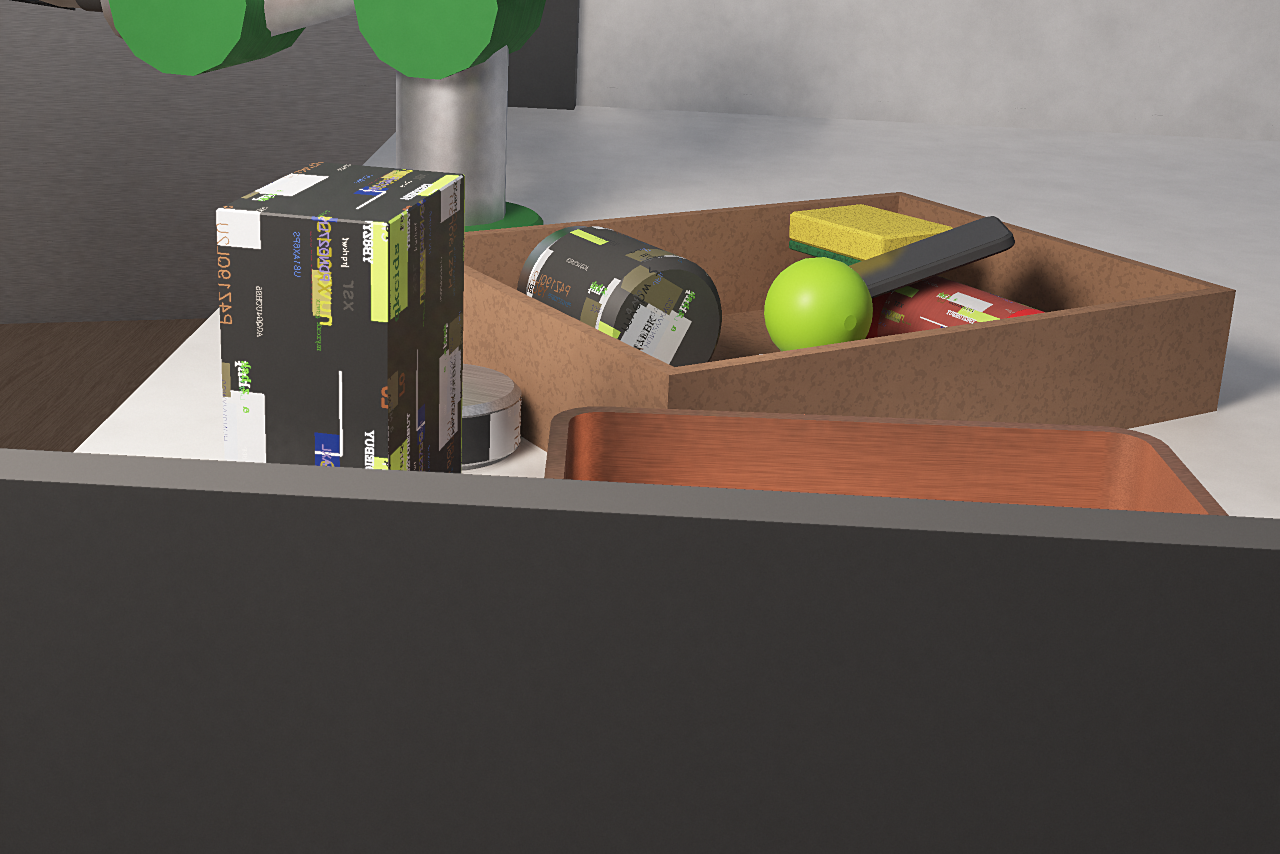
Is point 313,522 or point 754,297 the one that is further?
point 754,297

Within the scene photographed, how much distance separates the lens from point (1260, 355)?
1.18 meters

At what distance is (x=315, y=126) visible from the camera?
14.181 ft

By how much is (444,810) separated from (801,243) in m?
0.79

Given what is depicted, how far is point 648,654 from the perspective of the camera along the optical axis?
41.9 centimetres

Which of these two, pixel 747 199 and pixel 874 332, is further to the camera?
pixel 747 199

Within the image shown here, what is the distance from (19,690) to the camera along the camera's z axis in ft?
1.40

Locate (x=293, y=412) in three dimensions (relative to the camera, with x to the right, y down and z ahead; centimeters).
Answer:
(-12.8, -0.5, 65.2)

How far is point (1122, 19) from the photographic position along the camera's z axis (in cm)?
201.1

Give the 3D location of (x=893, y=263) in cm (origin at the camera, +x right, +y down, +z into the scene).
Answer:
(15.4, -9.9, 106.8)

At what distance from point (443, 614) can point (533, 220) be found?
3.003ft

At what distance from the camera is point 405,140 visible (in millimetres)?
1274

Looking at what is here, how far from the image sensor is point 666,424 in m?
0.79

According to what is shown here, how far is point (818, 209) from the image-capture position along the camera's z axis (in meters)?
1.19

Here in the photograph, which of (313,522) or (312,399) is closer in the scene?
(313,522)

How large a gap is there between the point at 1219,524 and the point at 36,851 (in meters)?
0.30

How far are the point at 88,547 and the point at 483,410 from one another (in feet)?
1.60
